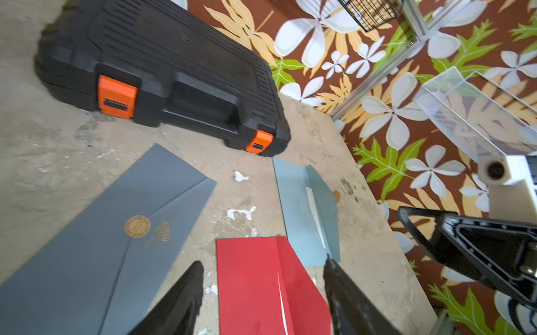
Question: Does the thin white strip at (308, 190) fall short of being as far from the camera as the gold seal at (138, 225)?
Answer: no

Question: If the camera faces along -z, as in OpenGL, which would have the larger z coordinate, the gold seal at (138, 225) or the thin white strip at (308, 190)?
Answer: the gold seal

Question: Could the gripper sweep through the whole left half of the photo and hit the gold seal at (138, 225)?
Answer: yes

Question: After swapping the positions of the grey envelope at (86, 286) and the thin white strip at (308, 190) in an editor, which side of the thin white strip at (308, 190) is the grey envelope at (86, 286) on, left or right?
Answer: right

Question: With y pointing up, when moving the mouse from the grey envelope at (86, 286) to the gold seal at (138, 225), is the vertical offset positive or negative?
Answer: positive

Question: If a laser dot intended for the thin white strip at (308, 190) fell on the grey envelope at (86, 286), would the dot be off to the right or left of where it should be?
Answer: left

